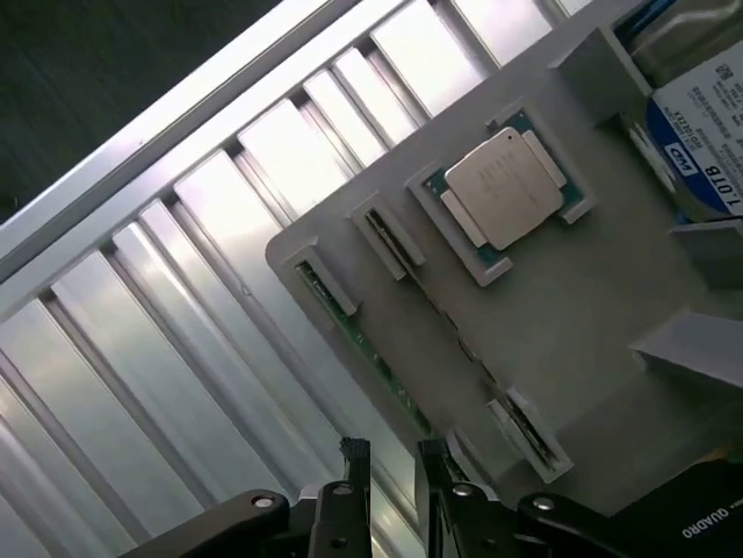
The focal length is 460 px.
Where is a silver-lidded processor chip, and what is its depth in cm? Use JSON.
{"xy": [505, 187], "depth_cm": 19.8}
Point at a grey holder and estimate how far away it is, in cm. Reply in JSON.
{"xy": [581, 315], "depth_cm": 21.5}
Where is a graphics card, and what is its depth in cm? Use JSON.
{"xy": [708, 516], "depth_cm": 17.1}
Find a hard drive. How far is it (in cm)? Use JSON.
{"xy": [697, 152], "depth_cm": 17.4}
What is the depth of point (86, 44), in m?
1.05
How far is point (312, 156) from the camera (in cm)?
21.9
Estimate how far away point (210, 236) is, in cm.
22.5
